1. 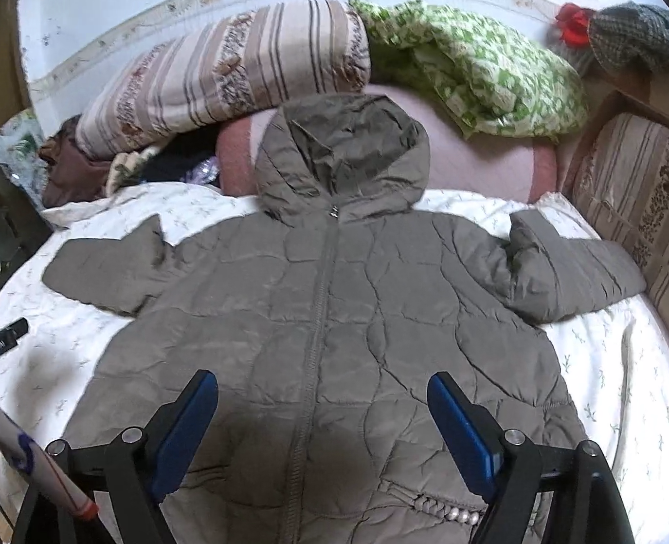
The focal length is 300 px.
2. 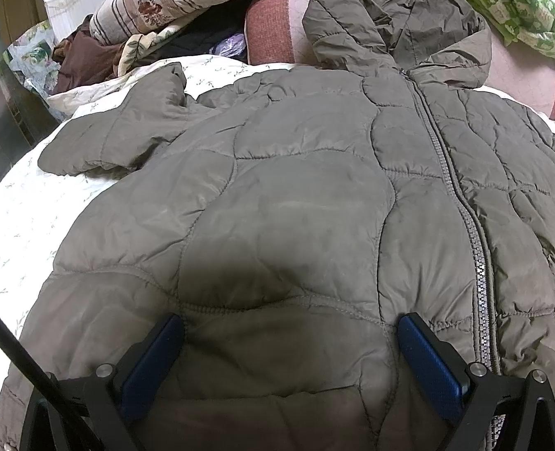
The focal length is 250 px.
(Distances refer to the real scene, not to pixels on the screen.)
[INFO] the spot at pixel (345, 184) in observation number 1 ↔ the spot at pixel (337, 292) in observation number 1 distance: 253 millimetres.
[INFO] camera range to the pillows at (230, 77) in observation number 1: 483 millimetres.
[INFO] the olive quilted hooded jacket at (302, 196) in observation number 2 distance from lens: 124 millimetres.
